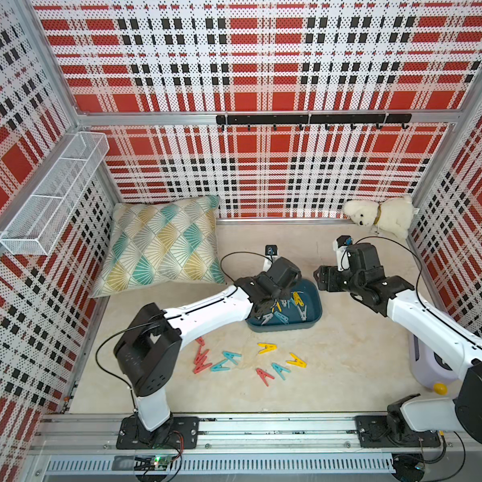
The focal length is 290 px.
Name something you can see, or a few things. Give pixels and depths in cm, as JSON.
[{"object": "grey clothespin", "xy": [304, 313], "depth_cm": 95.4}, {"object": "red clothespin", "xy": [263, 375], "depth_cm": 84.4}, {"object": "teal clothespin", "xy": [280, 369], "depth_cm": 85.1}, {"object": "yellow clothespin", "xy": [296, 360], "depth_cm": 86.9}, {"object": "teal clothespin", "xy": [231, 356], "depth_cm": 88.0}, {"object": "patterned teal yellow pillow", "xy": [170, 242], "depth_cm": 94.7}]
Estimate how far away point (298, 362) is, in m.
0.862
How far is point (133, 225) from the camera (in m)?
1.019
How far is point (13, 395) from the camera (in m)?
0.686
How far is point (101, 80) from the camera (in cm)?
84.5
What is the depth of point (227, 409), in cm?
79.6
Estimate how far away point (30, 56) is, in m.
0.753
